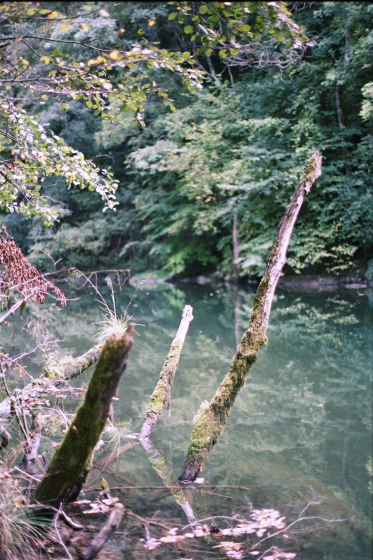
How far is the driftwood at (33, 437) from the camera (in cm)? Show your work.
Edges: (40, 413), (27, 466)
Physical span ≈ 41.5 cm
Span in the image = √((40 - 27)² + (466 - 413)²) = 55 px
Focal length ≈ 490 px
Distance = focal length × physical span / span in the image = 490 × 41.5 / 55 = 369.7 cm
